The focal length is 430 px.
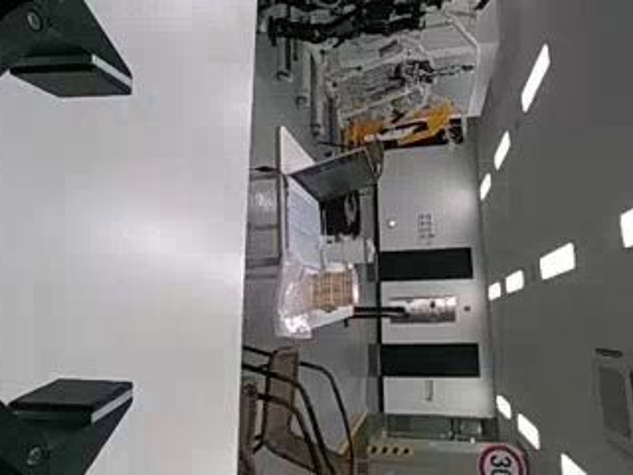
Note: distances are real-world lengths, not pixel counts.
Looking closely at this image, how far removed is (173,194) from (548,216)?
5.840m

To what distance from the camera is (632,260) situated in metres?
3.291

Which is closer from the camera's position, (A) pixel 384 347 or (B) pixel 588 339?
(B) pixel 588 339

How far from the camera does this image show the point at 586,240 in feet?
13.718

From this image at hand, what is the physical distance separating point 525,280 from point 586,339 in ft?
7.868

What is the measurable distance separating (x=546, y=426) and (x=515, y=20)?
236.04 inches

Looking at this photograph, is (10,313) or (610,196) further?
(610,196)

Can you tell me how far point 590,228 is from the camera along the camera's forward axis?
13.431 ft

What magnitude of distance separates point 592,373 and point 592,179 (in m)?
1.914

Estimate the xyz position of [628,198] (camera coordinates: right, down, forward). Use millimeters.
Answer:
(2506, -311, 3331)

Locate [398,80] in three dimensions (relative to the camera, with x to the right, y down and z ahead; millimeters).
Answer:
(805, -1540, 4160)

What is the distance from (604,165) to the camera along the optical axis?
3.736 metres

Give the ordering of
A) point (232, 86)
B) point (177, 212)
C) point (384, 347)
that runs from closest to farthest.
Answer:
point (177, 212) → point (232, 86) → point (384, 347)

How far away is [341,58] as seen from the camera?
201.18 inches

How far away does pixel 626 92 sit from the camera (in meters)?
3.284

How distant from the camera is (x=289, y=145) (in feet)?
4.269

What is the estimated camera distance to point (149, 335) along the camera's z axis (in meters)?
0.409
